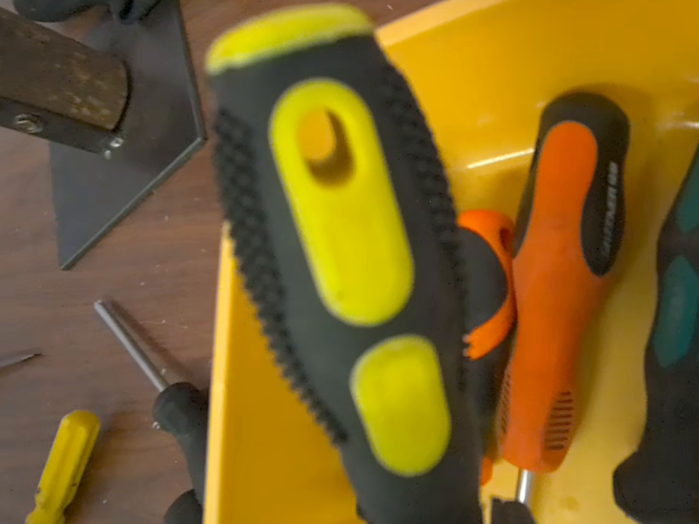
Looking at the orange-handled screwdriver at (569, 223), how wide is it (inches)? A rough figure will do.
approx. 1 in
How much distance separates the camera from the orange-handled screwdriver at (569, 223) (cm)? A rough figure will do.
approx. 14 cm
